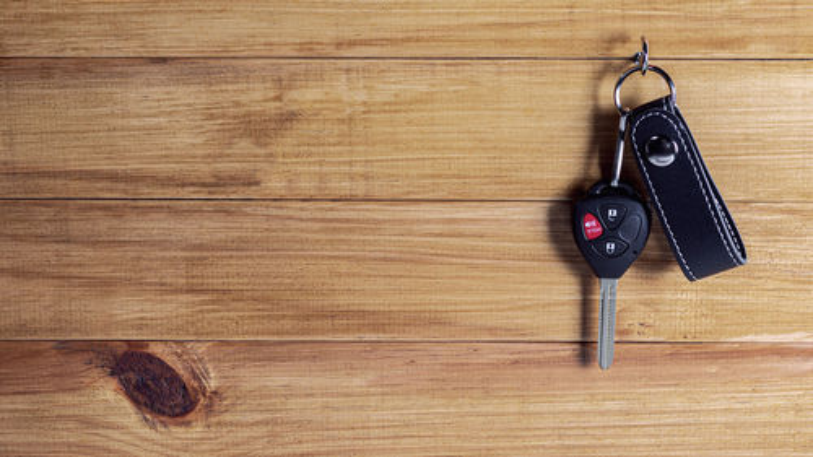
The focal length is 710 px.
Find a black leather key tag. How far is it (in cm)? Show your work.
Position in the image: (683, 192)
Edges: (646, 104), (719, 272)
Apparent size = √((719 − 646)² + (272 − 104)²) = 183 px
Physical size ≈ 7.8 cm
Distance = focal length × physical size ÷ apparent size = 710 × 7.8 ÷ 183 = 30.3 cm
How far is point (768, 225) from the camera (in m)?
0.322
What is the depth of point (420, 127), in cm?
32.1
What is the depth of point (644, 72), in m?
0.312
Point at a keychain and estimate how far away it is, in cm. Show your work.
Position in the image: (669, 199)
Edges: (607, 368), (646, 43)
Apparent size = √((646 − 607)² + (368 − 43)²) = 327 px
Physical size ≈ 14.1 cm
Distance = focal length × physical size ÷ apparent size = 710 × 14.1 ÷ 327 = 30.6 cm
